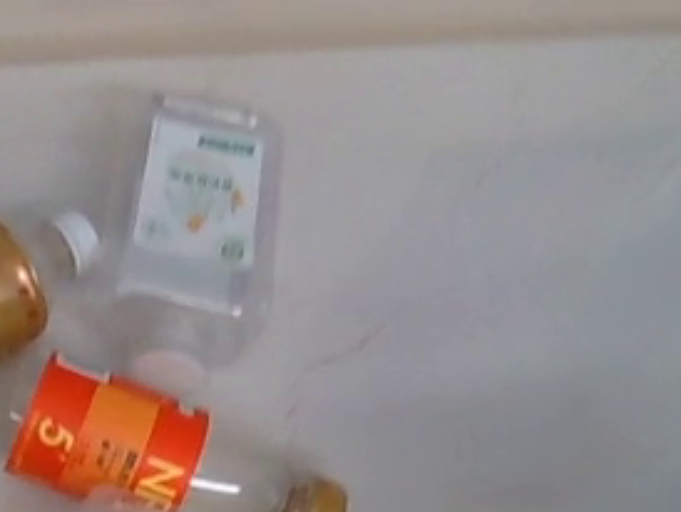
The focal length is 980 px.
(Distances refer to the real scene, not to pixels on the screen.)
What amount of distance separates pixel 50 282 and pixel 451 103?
1.064ft

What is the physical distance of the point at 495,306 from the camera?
0.590 meters

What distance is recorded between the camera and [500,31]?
2.440 feet

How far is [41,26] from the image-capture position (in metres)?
0.571

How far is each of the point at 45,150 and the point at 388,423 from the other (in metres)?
0.243

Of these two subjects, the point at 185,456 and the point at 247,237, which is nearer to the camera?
the point at 185,456

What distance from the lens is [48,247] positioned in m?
0.460

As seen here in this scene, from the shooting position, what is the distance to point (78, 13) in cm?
57.7

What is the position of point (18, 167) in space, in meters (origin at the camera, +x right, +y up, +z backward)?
(-0.178, 0.050, -0.530)

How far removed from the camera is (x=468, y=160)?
656mm

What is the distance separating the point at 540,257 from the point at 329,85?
17.2 centimetres

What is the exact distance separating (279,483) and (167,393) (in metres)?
0.068

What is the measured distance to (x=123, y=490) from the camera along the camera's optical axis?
0.394 meters

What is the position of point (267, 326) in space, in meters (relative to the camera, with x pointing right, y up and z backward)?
(-0.040, -0.038, -0.525)

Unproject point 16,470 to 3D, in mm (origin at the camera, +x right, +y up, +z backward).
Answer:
(-137, -91, -394)

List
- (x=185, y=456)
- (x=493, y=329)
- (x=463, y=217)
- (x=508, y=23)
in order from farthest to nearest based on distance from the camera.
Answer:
(x=508, y=23)
(x=463, y=217)
(x=493, y=329)
(x=185, y=456)

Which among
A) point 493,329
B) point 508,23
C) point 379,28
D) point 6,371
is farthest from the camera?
point 508,23

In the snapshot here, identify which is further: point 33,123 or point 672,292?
point 672,292

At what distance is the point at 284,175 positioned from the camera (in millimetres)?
594

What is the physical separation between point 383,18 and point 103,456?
39.6 centimetres

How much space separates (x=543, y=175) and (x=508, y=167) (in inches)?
0.95

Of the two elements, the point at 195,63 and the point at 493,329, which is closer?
the point at 493,329

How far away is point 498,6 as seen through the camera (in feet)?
2.360
